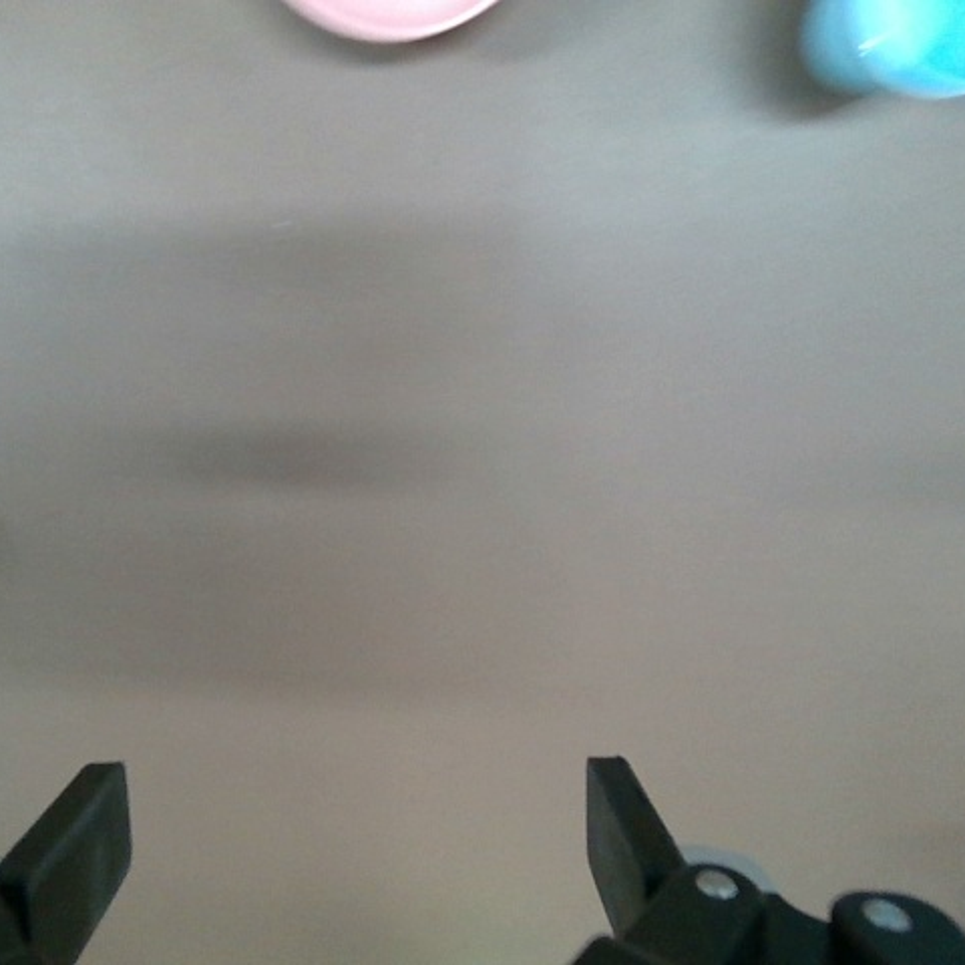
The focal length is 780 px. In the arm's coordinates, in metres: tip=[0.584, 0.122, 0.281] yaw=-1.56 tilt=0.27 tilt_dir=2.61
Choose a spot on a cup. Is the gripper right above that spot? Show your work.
Cup: at (919, 49)
Where the gripper would land: (461, 418)
Offset right in the image ≈ 0.200 m
Offset up in the image ≈ 0.175 m
Image right, in the arm's axes = (cos(yaw), sin(yaw)) = (cos(-1.56), sin(-1.56)) = (0.011, -1.000)
Image up, in the arm's axes = (-sin(yaw), cos(yaw)) = (1.000, 0.011)
Move = offset right · image right + offset up · image up = 0.200 · (0.011, -1.000) + 0.175 · (1.000, 0.011) = (0.177, -0.198) m
New position = tip + move = (0.584, 0.122) + (0.177, -0.198) = (0.761, -0.076) m
Length of the move = √(0.177² + (-0.198)²) = 0.266 m
Lined up (within 0.02 m)? 0.266 ≥ 0.02, so no
